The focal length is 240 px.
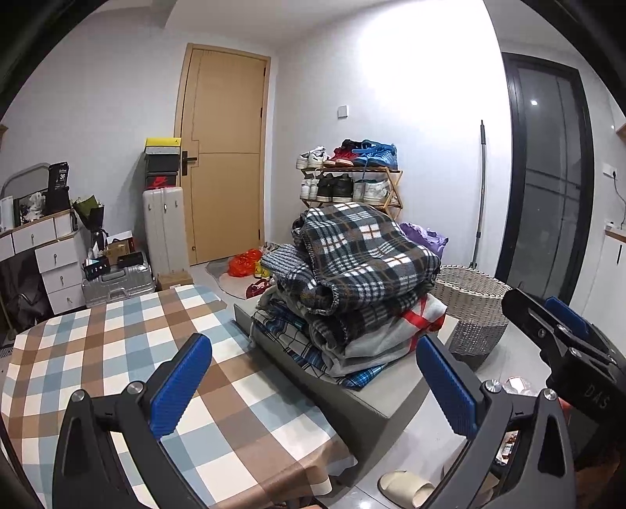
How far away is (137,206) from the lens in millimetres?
1499

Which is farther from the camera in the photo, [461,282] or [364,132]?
[364,132]

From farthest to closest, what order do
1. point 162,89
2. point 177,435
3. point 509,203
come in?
point 162,89
point 509,203
point 177,435

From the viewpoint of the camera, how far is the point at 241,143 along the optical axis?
1968mm

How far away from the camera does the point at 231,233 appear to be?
7.178ft

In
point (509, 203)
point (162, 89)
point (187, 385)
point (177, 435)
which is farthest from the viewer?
point (162, 89)

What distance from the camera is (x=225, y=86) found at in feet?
5.346

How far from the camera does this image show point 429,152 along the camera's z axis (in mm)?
1131

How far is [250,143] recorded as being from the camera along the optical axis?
2.028 metres

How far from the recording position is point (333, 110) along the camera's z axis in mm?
1536

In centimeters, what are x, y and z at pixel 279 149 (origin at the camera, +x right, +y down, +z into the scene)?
(-29.3, -111.6, 208.8)

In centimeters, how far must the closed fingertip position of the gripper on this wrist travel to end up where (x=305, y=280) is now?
21.3

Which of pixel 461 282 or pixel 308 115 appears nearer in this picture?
pixel 461 282

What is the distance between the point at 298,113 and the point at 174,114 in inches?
42.45

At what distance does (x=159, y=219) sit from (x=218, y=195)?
31.17 inches

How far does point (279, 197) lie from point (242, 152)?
1.863 ft

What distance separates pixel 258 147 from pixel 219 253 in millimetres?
1088

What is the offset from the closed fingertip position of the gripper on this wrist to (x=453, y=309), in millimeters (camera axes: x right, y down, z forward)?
(568, 132, 696)

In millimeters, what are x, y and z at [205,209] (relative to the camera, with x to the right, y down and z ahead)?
(-926, -506, 1938)

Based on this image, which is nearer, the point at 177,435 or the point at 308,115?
the point at 177,435

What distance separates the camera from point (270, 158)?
2.201 m

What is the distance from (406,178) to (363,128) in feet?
1.565

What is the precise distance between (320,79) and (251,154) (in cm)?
95.8

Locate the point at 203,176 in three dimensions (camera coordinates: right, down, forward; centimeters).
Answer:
(-92.5, -78.0, 183.1)

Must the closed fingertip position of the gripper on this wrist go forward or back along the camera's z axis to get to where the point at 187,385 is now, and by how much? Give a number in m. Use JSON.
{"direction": "back", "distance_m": 0.052}

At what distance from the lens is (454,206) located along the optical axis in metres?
1.107

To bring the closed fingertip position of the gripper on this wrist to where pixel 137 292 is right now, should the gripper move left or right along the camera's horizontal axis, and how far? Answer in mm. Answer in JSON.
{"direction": "left", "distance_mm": 980}
